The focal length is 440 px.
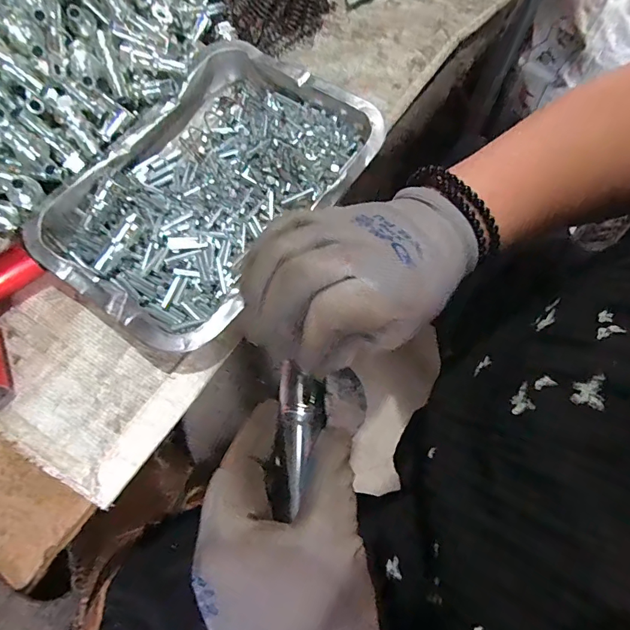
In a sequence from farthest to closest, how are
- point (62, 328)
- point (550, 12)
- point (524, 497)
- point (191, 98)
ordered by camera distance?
1. point (550, 12)
2. point (191, 98)
3. point (62, 328)
4. point (524, 497)

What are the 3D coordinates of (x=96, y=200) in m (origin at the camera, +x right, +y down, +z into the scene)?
(-0.169, -0.089, 0.337)

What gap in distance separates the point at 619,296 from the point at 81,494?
13.29 inches

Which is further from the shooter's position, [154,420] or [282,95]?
[282,95]

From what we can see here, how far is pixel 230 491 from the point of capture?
20.5cm

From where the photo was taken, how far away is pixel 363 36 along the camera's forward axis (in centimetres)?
43.2

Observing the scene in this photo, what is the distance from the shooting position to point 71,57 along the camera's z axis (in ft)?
1.16

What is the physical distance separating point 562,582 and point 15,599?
0.969ft

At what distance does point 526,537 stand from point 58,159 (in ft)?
1.31

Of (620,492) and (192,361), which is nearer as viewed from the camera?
(620,492)

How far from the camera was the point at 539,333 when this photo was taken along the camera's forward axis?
26.8cm

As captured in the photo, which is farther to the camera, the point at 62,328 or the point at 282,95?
the point at 282,95

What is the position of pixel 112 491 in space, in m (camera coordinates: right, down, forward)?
(-0.128, 0.112, 0.277)

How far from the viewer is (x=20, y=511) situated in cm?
27.9

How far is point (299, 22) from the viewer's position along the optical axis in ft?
1.44

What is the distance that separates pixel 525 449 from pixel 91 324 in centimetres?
29.8

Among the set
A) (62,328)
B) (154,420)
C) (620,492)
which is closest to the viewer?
(620,492)

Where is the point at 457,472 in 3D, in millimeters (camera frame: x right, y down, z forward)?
(85, 94, 261)

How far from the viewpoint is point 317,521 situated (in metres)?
0.20

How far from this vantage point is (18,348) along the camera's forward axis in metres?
0.32

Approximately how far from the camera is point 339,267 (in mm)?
207

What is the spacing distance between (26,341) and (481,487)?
32.3 centimetres

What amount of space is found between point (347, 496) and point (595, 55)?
0.74 metres
